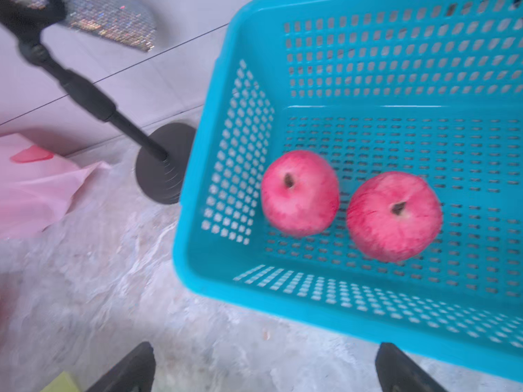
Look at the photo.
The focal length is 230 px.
Ignoring left-right and up-down, how far ahead of the fingers along the gripper's pointing direction is the teal slotted basket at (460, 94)? No need to be exact.
210 mm

Test item: indicate whether the teal slotted basket is located left or right of the gripper.
Right

How far up or down in the gripper frame must the TCP shift to be aligned with the teal slotted basket? No need to be exact.
86 mm up

